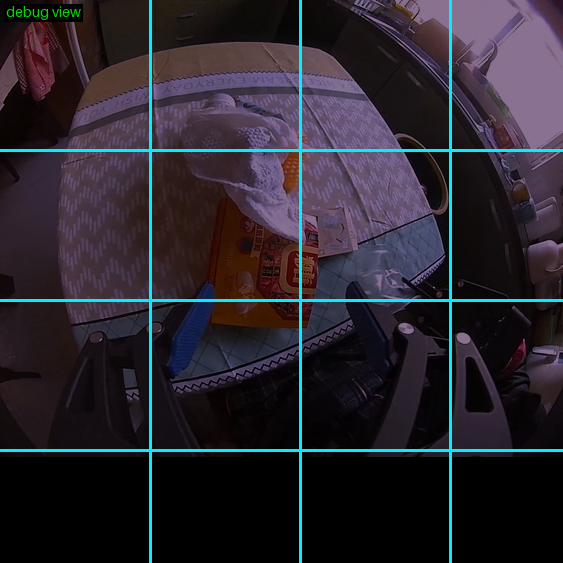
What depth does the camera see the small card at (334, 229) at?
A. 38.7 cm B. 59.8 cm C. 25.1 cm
C
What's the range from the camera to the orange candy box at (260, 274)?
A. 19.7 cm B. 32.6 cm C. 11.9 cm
A
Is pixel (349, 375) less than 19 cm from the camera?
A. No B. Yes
A
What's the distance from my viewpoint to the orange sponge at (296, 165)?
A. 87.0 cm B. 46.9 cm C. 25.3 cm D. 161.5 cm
C
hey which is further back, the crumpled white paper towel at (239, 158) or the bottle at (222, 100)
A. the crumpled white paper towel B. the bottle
B
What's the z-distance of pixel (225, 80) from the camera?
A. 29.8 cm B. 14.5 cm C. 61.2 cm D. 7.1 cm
A
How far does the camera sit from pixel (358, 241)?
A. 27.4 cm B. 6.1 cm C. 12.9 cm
A
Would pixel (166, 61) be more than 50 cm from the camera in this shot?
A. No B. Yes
A
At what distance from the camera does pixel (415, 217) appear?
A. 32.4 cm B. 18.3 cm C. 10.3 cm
A
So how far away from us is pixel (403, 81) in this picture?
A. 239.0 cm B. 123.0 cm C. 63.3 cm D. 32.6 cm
C
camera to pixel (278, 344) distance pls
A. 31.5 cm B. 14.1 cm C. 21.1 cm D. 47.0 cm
C
